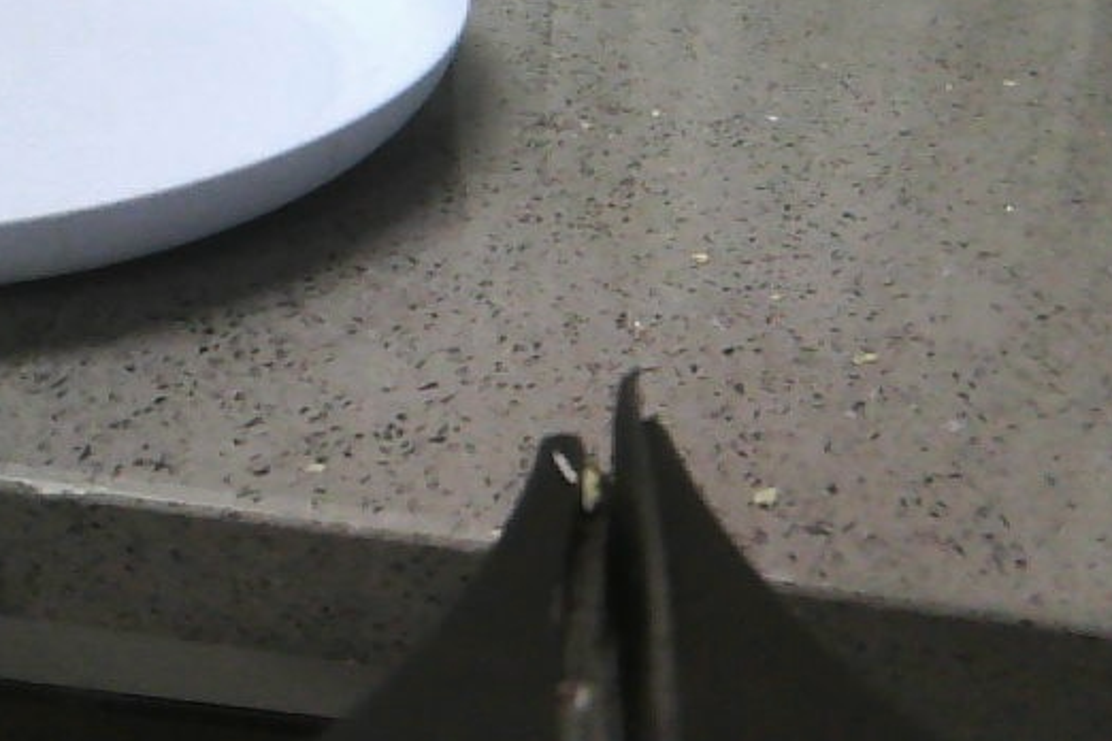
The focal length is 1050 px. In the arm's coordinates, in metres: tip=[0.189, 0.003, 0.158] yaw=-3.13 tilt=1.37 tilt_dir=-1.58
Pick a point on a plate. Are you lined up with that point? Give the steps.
Plate: at (160, 47)
Where the gripper would land, going straight down: below the image
Offset right in the image ≈ -0.126 m
Offset up in the image ≈ 0.206 m
Image right, in the arm's axes = (cos(yaw), sin(yaw)) = (cos(-3.13), sin(-3.13)) = (-1.000, -0.012)
Image up, in the arm's axes = (-sin(yaw), cos(yaw)) = (0.012, -1.000)
Move = offset right × image right + offset up × image up = -0.126 × (-1.000, -0.012) + 0.206 × (0.012, -1.000) = (0.128, -0.204) m
Target = tip + move = (0.189, 0.003) + (0.128, -0.204) = (0.317, -0.201) m
Length of the move = √(0.128² + (-0.204)²) = 0.241 m
Lined up (within 0.02 m)? 0.241 ≥ 0.02, so no
